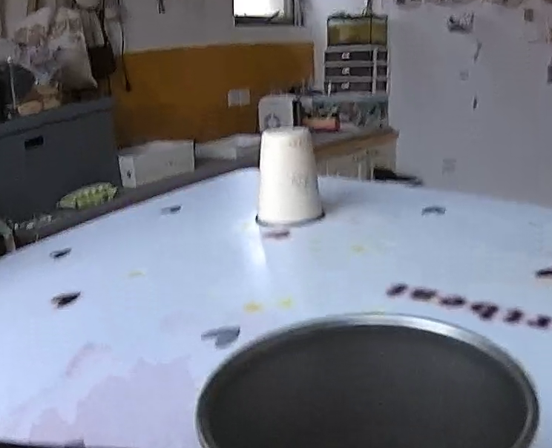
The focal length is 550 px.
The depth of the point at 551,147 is 262 cm.
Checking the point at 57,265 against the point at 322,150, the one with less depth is the point at 57,265.
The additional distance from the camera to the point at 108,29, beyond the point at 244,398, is 219 cm.
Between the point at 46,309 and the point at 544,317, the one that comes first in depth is the point at 544,317.
